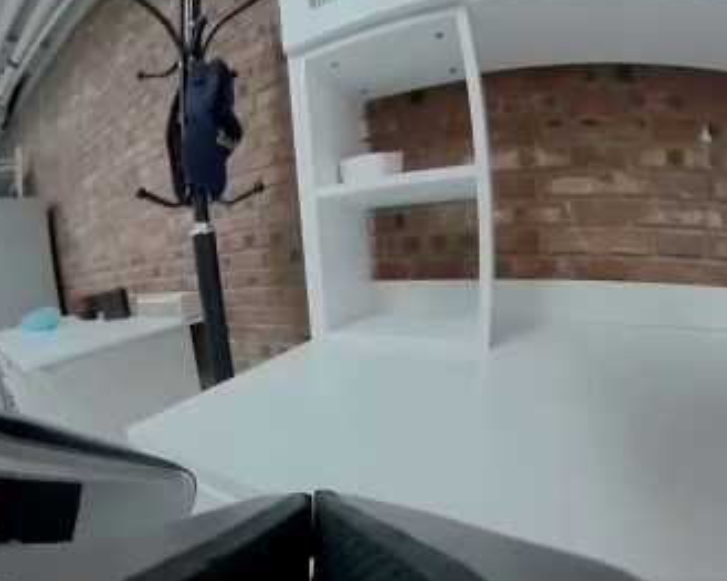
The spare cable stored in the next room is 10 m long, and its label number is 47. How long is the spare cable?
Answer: The spare cable is 10 m long.
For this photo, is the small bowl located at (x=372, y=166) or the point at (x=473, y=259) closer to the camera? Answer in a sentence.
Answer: It's the small bowl located at (x=372, y=166).
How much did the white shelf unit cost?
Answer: I can't tell the shelf unit's price from the photo.
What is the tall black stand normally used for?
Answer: Hanging coats and hats
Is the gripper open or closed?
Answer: The gripper is closed.
